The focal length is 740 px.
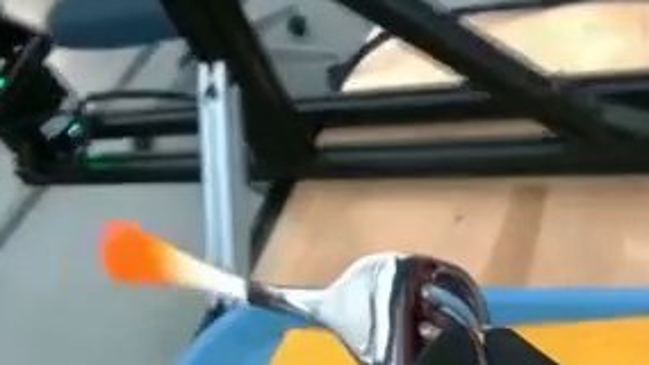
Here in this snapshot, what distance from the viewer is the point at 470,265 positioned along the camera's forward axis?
41.9 centimetres

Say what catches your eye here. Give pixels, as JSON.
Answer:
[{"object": "fork", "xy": [395, 306]}]

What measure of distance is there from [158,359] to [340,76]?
118.6 centimetres

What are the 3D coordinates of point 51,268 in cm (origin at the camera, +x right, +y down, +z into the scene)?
(-71.4, 22.9, 201.2)

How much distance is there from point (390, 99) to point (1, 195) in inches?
84.51

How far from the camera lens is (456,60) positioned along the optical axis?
15.99 inches

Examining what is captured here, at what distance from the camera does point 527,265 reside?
403mm

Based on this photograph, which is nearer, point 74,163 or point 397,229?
point 397,229

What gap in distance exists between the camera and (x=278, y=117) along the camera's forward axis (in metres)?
0.50

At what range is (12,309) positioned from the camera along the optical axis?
1.96 meters

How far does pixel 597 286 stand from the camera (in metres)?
0.35

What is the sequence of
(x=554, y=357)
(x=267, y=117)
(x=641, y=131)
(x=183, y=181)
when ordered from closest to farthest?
(x=554, y=357) < (x=641, y=131) < (x=267, y=117) < (x=183, y=181)

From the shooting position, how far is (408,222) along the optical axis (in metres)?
0.46

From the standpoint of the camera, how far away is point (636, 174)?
16.38 inches

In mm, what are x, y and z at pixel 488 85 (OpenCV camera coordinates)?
(92, -54, 409)

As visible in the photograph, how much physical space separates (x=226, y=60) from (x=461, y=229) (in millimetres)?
177

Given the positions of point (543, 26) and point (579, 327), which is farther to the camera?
point (543, 26)

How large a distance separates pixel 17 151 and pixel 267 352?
0.32 m
